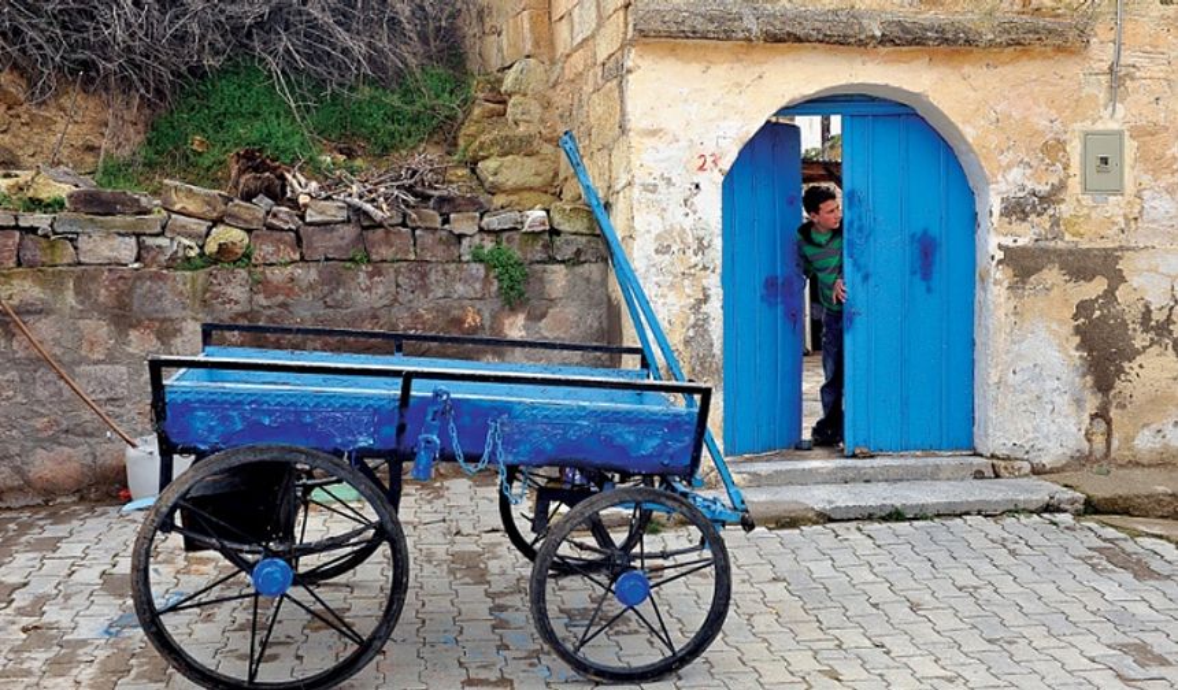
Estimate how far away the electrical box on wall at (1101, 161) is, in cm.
731.2
